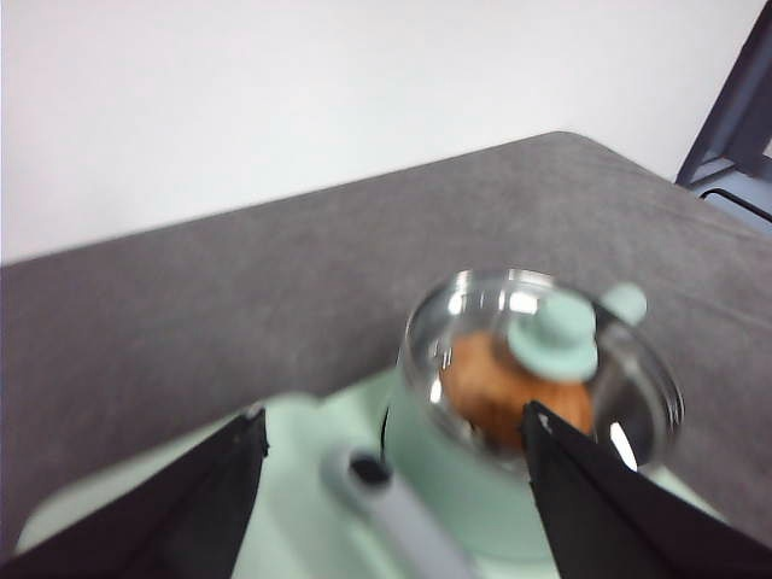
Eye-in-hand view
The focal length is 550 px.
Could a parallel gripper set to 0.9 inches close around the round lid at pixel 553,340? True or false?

False.

